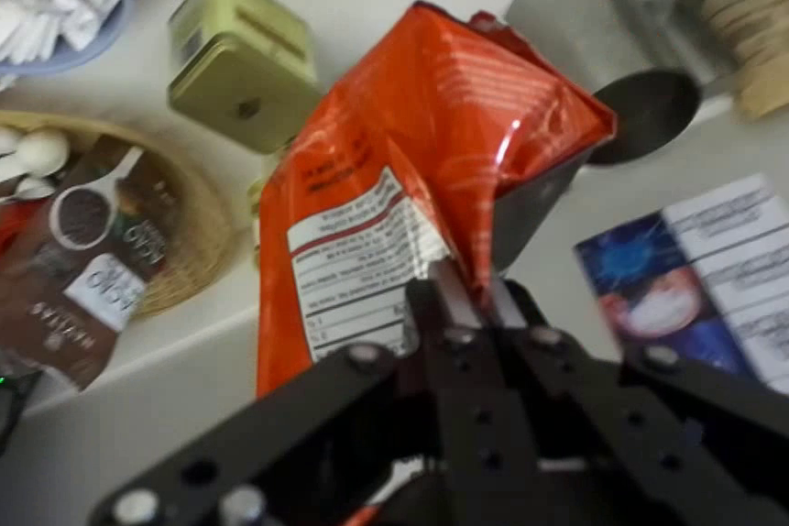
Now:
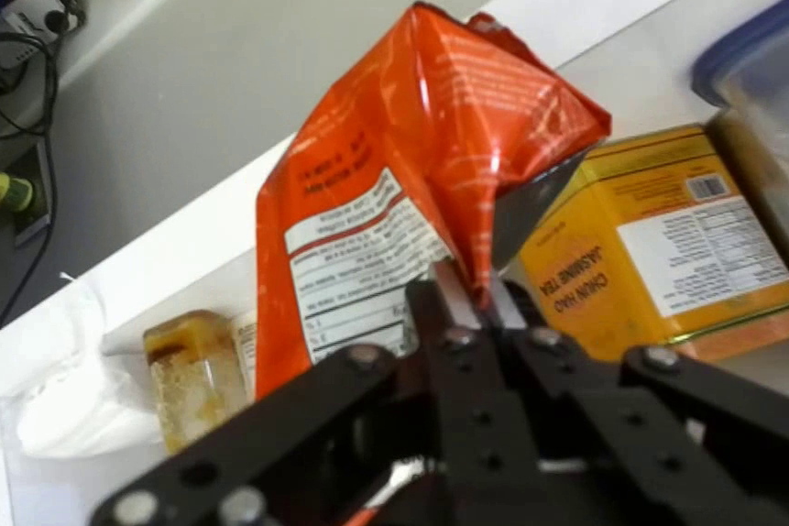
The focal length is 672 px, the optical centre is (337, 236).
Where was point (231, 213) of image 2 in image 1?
out of view
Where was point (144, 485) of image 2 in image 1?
on the gripper
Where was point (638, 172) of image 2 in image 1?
out of view
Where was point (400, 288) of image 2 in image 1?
moved
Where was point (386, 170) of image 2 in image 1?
moved
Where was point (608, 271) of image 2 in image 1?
out of view
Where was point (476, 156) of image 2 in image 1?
moved
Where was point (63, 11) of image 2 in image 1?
hidden
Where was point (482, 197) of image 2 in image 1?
moved
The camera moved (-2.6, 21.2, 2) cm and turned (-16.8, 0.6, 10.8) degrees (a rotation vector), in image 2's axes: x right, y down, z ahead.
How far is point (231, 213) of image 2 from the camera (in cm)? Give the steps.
In image 1: out of view, so can't triangulate
Depth ≈ 31.7 cm
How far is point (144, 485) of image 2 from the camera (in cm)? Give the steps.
In image 1: it moves with the camera, so can't triangulate
Depth ≈ 9.0 cm
